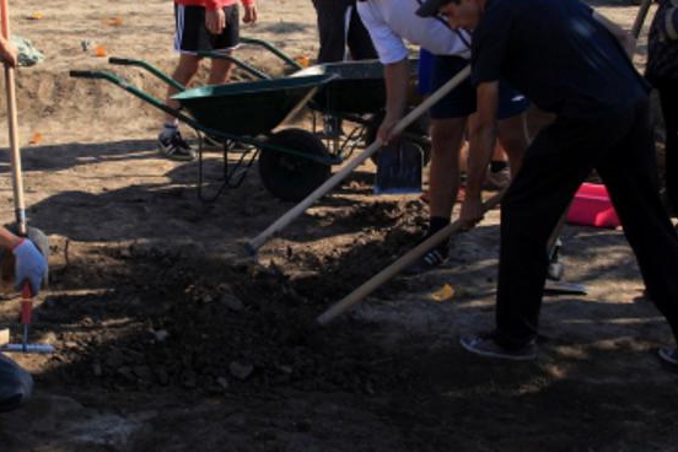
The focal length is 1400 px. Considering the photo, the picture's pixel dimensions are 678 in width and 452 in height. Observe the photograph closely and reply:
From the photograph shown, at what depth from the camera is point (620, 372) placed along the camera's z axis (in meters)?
5.58

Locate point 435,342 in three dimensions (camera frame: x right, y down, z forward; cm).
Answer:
(40, 48, 590)

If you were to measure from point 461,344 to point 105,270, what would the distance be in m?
1.82

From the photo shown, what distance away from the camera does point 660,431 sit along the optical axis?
509cm

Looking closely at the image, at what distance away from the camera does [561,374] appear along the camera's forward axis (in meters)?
5.57

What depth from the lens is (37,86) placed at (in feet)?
33.0

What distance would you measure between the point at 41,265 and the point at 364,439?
129 centimetres

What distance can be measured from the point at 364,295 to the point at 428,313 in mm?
376

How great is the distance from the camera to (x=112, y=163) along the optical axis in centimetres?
881

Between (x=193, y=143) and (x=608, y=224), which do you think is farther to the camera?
(x=193, y=143)

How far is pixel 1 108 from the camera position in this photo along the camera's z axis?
32.9ft

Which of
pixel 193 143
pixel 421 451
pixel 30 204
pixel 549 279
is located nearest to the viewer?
pixel 421 451

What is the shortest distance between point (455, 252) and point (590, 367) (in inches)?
59.4

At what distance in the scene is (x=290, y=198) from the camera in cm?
787

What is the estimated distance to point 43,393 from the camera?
17.0 feet

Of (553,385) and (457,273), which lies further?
(457,273)

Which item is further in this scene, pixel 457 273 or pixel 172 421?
pixel 457 273

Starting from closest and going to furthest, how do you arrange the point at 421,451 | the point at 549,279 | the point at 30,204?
the point at 421,451, the point at 549,279, the point at 30,204

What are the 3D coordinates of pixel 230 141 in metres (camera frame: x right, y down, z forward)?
(-0.59, -0.46, 7.56)

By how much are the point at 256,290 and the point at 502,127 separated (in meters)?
1.41

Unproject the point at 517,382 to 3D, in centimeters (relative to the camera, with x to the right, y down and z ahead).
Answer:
(69, 61, 550)

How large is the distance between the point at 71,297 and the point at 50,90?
4.15 m

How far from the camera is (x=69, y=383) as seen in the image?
533cm
